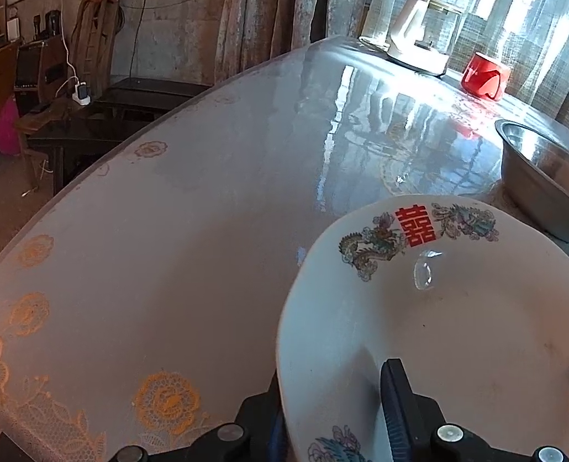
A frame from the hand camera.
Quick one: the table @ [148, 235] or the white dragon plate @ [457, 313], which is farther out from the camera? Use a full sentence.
Depth comparison of the white dragon plate @ [457, 313] and the table @ [148, 235]: the farther is the table.
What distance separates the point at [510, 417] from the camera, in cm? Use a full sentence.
The point at [510, 417] sits 11.2 cm from the camera.
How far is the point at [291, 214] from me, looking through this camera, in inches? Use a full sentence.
The point at [291, 214] appears at a camera distance of 8.2 in.
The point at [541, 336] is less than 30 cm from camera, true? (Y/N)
Y
